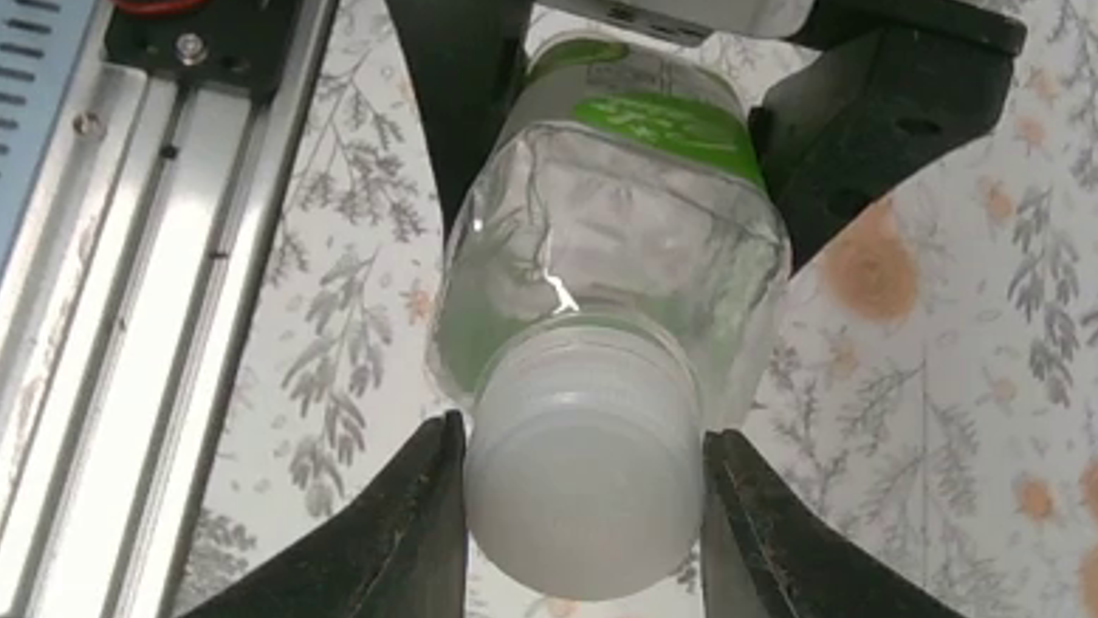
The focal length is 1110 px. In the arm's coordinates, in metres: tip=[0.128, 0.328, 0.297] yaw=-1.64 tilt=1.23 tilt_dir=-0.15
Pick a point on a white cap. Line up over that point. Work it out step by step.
White cap: at (580, 441)
Spot straight below the gripper: (590, 451)
Error right in the picture ≈ -0.003 m
Error up in the picture ≈ -0.001 m
Picture right, in the arm's axes = (cos(yaw), sin(yaw)) = (cos(-1.64), sin(-1.64)) = (-0.069, -0.998)
Picture up, in the arm's axes = (-sin(yaw), cos(yaw)) = (0.998, -0.069)
Move = error right × picture right + error up × picture up = -0.003 × (-0.069, -0.998) + (-0.001) × (0.998, -0.069) = (-0.001, 0.003) m
New position = tip + move = (0.128, 0.328) + (-0.001, 0.003) = (0.127, 0.331) m
Distance to move = √((-0.001)² + 0.003²) = 0.003 m
Already lined up (within 0.02 m)? 0.003 < 0.02, so yes
